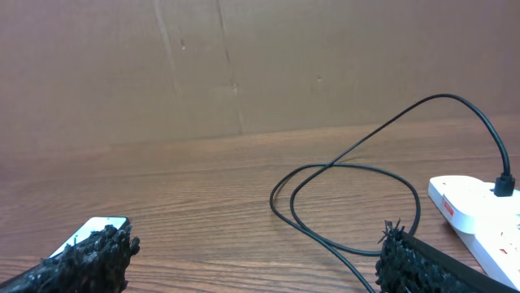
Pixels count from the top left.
left or right of the jaws: the white adapter block
Right.
Along the approach vector, what's the offset from the TCP to the phone at [96, 223], in m?
0.249 m.
How far must I translate sideways so my jaws align with the phone at [96, 223], in m?
0.255 m left.
